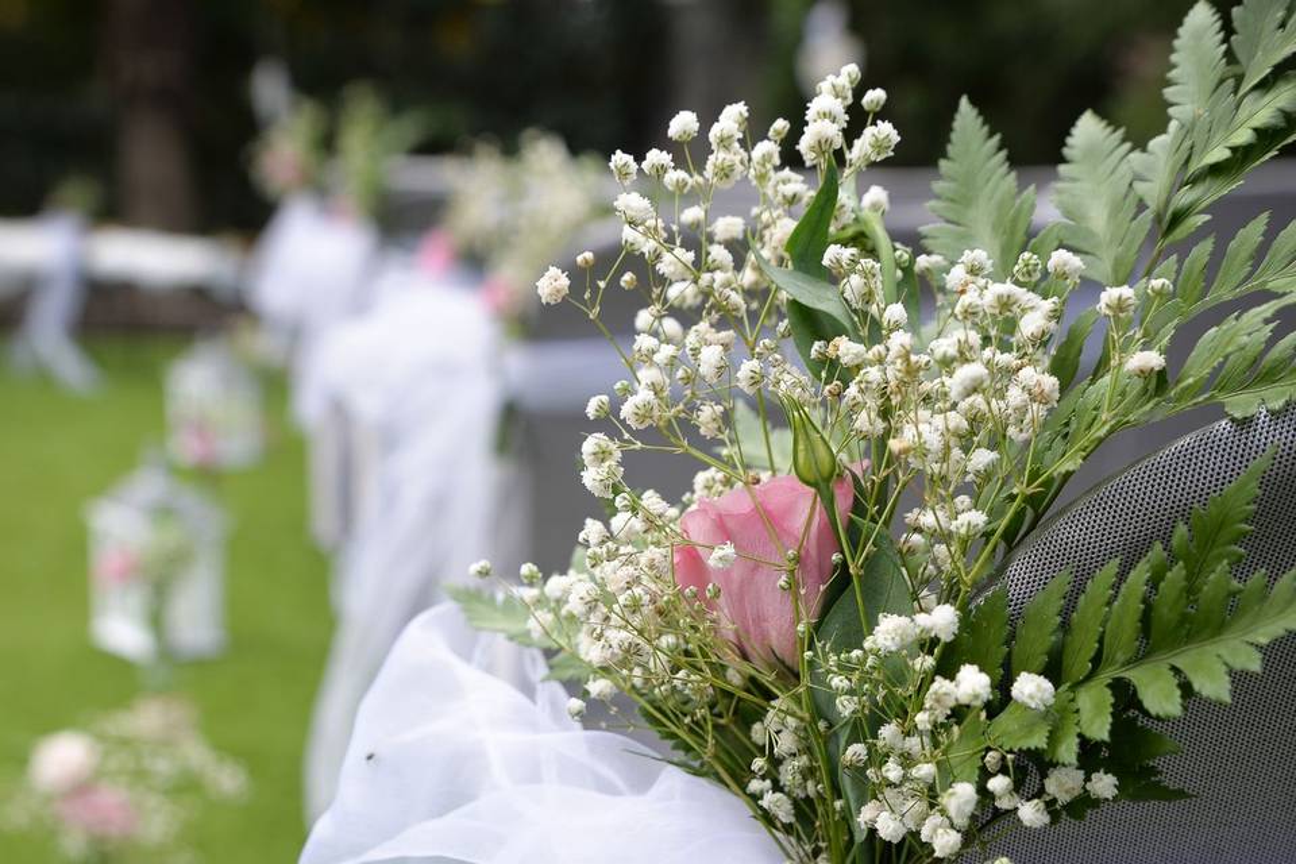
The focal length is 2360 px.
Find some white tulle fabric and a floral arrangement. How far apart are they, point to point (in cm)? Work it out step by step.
White tulle fabric: at (409, 485), depth ~ 256.8 cm
Floral arrangement: at (520, 212), depth ~ 267.4 cm
Difference across the image ~ 32.7 cm
Depth difference = 267.4 - 256.8 = 10.6 cm
Total distance = sqrt(difference across the image**2 + depth difference**2) = sqrt(32.7**2 + 10.6**2) = 34.4 cm
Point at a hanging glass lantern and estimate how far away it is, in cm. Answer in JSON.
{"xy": [157, 569], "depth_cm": 277.8}
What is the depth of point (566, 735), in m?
1.337
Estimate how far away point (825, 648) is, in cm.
127.2
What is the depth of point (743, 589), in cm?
128.2
